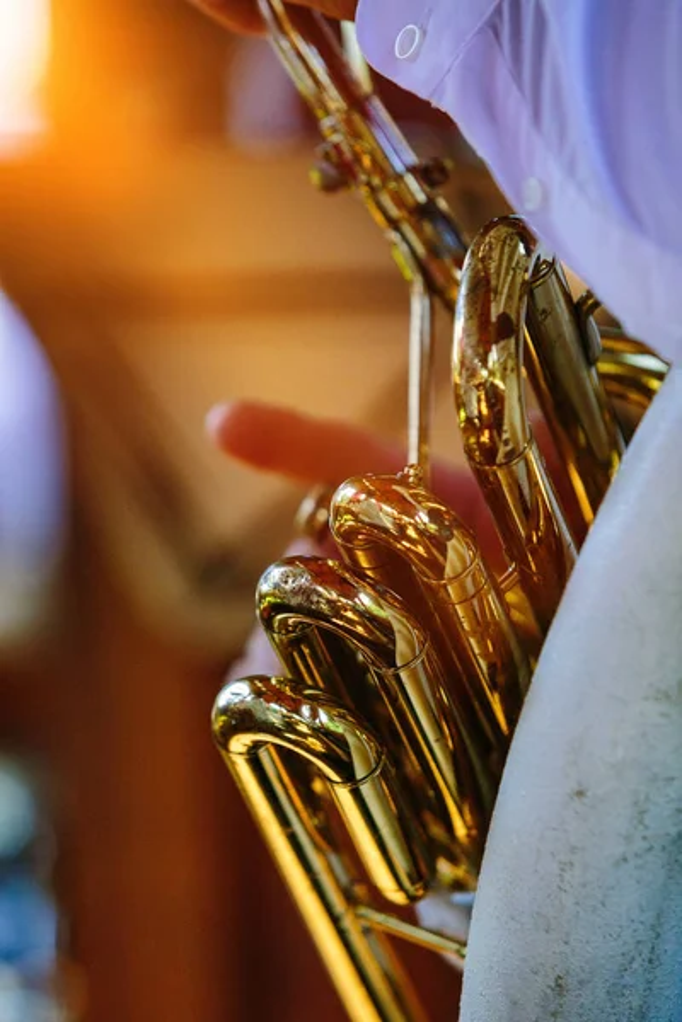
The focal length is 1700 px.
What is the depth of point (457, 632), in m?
0.473
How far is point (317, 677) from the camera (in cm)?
49.7
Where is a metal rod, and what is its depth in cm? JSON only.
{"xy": [420, 377], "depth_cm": 54.7}
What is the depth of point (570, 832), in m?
0.407
